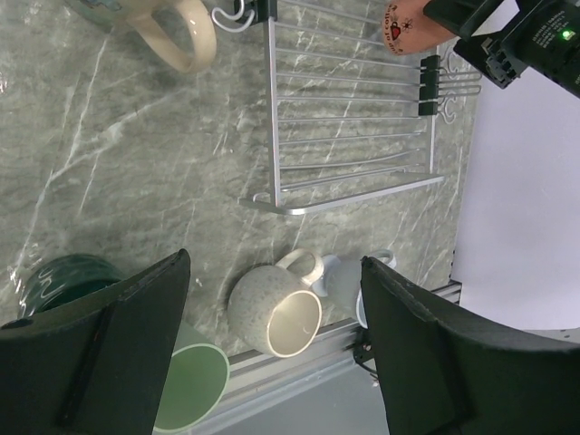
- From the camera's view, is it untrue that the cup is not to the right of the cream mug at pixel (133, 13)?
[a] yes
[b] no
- [a]
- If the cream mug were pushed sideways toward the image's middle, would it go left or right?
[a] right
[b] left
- [a]
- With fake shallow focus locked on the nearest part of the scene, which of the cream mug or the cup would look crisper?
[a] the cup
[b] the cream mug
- [b]
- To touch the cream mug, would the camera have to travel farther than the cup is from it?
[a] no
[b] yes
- [a]
